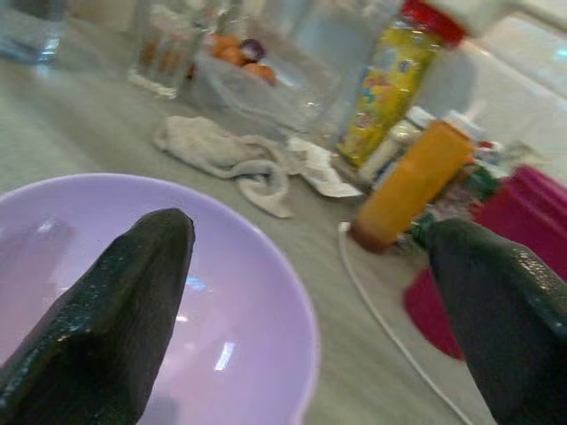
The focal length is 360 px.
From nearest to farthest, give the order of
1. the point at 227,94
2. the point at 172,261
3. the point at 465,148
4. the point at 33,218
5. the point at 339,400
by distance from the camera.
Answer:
the point at 172,261
the point at 33,218
the point at 339,400
the point at 465,148
the point at 227,94

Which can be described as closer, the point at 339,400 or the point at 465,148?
the point at 339,400

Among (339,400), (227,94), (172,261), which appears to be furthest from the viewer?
(227,94)

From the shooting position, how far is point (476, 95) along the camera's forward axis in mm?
534

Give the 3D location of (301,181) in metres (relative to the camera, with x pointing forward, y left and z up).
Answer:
(0.422, -0.020, 0.028)

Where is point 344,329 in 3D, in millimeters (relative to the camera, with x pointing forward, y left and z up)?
(266, -45, -93)

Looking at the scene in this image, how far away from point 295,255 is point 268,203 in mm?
62

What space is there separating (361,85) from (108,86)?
0.356 m

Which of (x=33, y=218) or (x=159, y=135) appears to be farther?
(x=159, y=135)

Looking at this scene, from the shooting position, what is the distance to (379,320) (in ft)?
0.969

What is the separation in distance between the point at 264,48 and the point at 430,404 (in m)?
0.485

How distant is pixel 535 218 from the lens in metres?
0.265

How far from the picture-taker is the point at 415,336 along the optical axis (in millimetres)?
302

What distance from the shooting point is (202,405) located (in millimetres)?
162

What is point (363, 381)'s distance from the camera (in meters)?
0.236

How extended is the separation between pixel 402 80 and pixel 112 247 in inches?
19.98

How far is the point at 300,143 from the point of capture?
0.457 metres

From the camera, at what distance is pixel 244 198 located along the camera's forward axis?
1.098ft

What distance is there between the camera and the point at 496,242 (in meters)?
0.077

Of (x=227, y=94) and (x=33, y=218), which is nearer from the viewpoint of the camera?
(x=33, y=218)

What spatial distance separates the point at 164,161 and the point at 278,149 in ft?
0.408

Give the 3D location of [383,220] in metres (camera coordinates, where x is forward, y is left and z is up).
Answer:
(0.367, -0.101, -0.016)

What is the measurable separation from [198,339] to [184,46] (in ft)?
1.070
